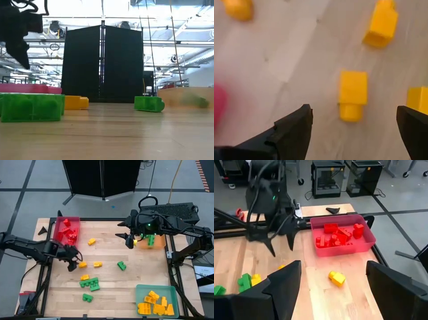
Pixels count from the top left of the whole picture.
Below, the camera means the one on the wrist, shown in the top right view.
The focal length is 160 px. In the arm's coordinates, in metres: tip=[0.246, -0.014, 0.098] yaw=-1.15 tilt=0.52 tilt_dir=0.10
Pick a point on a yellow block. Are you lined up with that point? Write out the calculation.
Yellow block: pixel (352, 94)
Spot straight below the gripper: (332, 113)
Gap right in the image ≈ 0.020 m
Gap up in the image ≈ 0.023 m
Image right, in the arm's axes = (cos(yaw), sin(yaw)) = (cos(-1.15), sin(-1.15)) = (0.408, -0.913)
Image up, in the arm's axes = (-sin(yaw), cos(yaw)) = (0.913, 0.408)
Move = gap right * image right + gap up * image up = 0.020 * (0.408, -0.913) + 0.023 * (0.913, 0.408) = (0.029, -0.009) m
New position = tip + move = (0.246, -0.014) + (0.029, -0.009) = (0.275, -0.023) m
Length of the move = sqrt(0.029^2 + (-0.009)^2) = 0.030 m
Lined up (within 0.02 m)? 0.030 >= 0.02, so no
